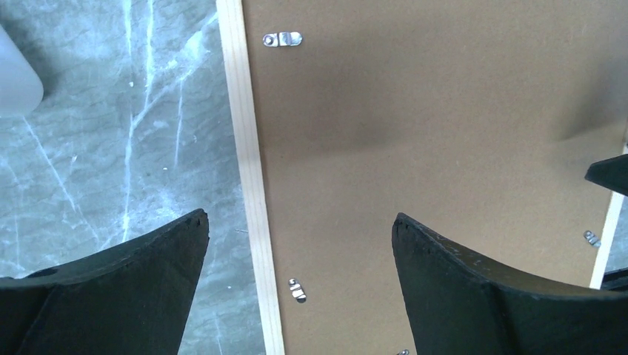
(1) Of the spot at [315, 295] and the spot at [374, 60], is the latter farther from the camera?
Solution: no
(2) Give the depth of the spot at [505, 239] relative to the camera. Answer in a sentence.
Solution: The spot at [505, 239] sits about 11.4 inches away.
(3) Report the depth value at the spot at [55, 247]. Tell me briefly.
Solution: About 8.7 inches from the camera.
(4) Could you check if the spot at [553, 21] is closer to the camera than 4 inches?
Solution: no
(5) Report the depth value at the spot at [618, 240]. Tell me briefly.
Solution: 12.5 inches.
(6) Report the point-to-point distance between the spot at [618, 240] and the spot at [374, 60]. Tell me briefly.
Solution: Roughly 12.5 inches.
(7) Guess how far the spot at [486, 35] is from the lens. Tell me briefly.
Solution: Approximately 9.2 inches.
